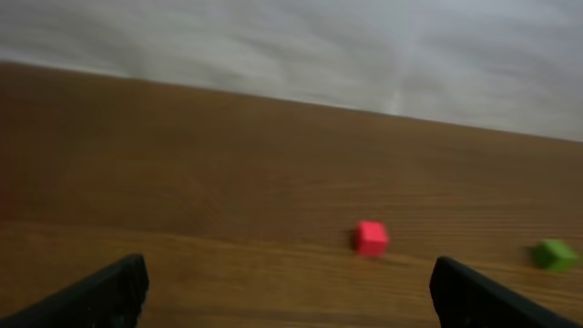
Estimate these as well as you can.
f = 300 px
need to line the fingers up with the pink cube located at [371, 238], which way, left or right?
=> right
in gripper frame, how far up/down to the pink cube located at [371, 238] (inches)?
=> 5.3in down
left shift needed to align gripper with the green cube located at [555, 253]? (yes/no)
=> no
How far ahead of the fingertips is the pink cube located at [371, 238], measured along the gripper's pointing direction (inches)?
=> 7.1in
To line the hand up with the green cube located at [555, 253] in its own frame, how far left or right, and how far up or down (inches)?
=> 11.9in right and 6.7in down
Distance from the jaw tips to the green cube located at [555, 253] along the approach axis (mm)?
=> 207mm
